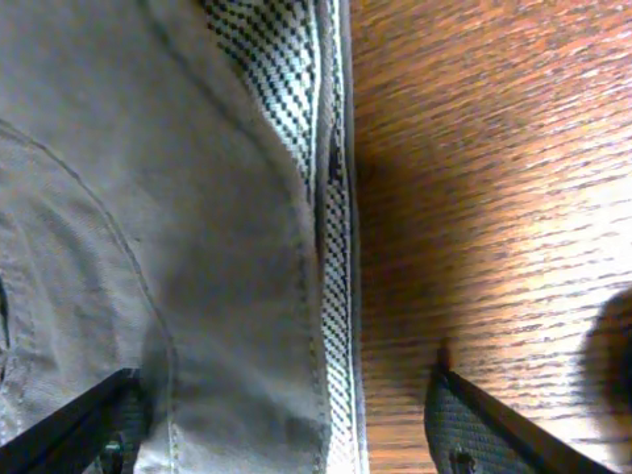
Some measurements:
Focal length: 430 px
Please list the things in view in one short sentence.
In view are a grey fabric item with checked material, a wood-grain surface, dark gripper fingers and a dark shape at the right edge.
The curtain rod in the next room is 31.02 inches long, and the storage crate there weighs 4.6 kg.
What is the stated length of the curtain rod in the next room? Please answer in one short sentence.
The curtain rod is stated to be 31.02 inches long.
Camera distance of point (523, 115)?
77 millimeters
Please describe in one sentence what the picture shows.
The picture shows a grey stitched fabric item with a checked fabric along its edge, lying on a brown wood-grain surface, with dark gripper fingers at the bottom of the view.
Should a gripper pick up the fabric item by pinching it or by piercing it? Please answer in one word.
Pinching
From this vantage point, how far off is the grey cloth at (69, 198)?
100 millimeters
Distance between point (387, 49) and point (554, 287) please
55 millimeters
